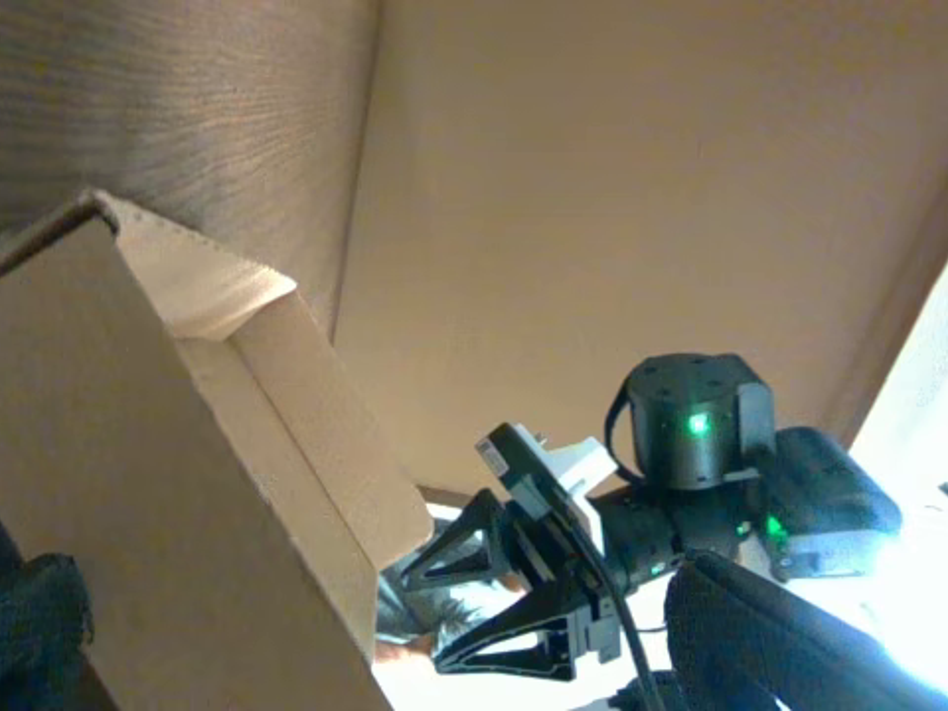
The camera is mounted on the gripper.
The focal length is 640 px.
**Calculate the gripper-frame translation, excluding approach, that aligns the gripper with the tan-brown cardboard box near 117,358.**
Left: 4.2 cm, up: 2.7 cm

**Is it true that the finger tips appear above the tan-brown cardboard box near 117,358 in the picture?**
No

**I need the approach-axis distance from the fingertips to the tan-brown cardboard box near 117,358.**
2.2 cm

